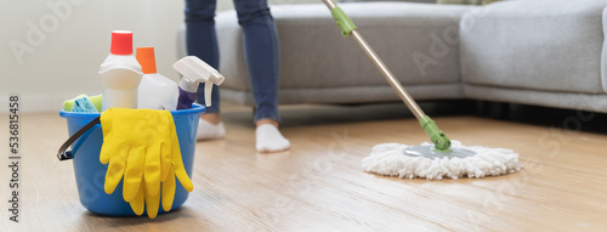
how long is the mop head seen at (x=441, y=165) actually, not in the image
In cm, please. Tell me briefly.
Answer: Around 40 cm, longest side.
Set the gripper width for the yellow rubber glove seen at (x=142, y=157): how wide is it? In cm, please. Tell me briefly.
Answer: Around 15 cm, I'd say.
I'd like to know the width of the cleaning product bottle seen at (x=120, y=73). In cm, please. Tell me briefly.
Answer: 8 cm, roughly.
